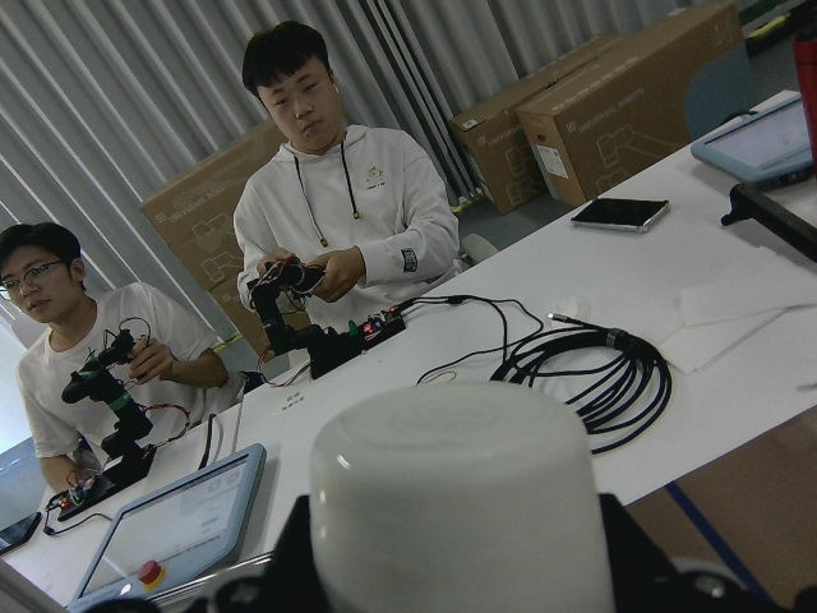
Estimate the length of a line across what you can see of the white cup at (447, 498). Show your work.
Physical size ≈ 5.7 cm
Opposite edges: (310, 498), (598, 498)
Apparent size = 598 - 310 = 288 px
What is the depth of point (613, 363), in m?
0.737
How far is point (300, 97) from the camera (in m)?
1.327
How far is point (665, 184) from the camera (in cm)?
104.3
